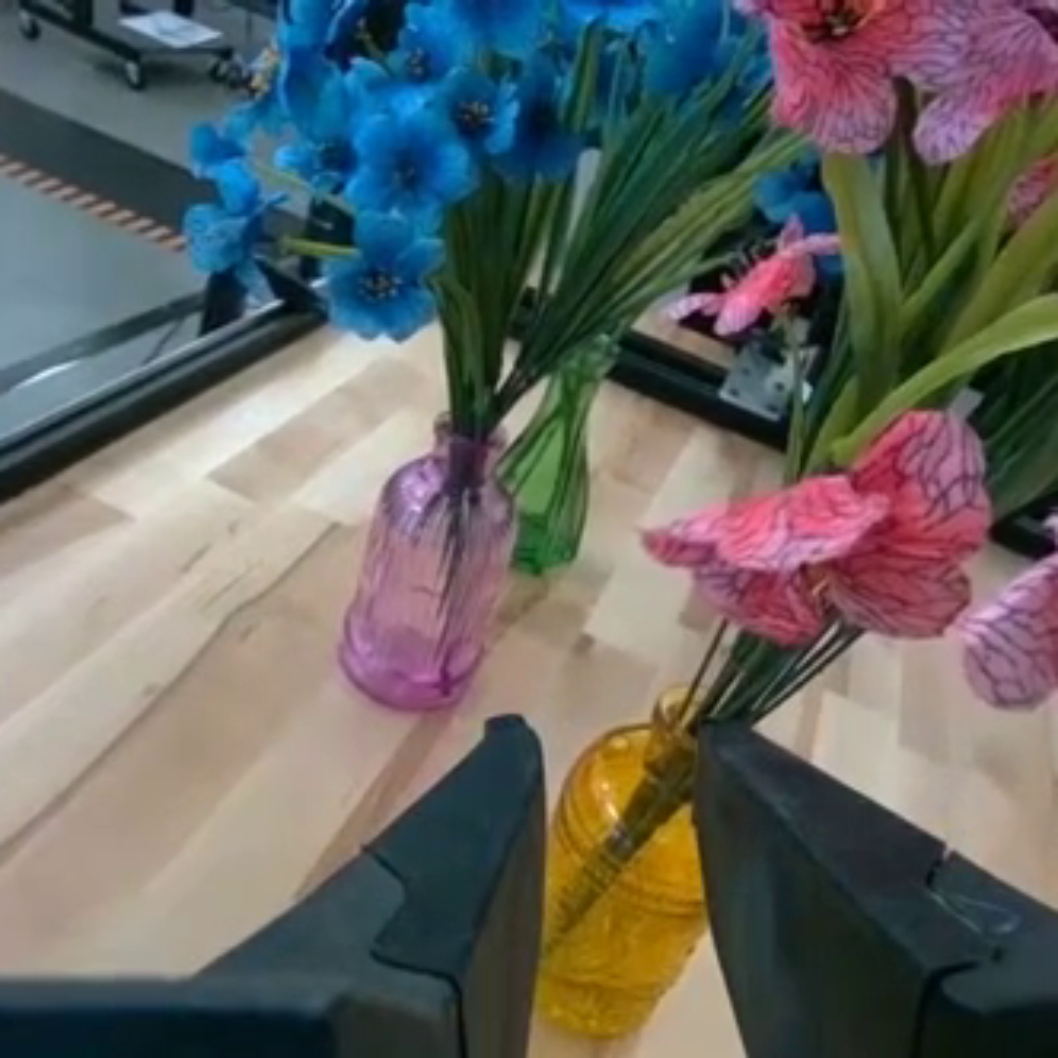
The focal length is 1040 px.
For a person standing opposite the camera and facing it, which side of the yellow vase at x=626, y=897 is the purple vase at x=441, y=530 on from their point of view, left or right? right
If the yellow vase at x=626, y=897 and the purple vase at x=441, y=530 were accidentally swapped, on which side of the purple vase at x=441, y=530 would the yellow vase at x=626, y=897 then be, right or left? left
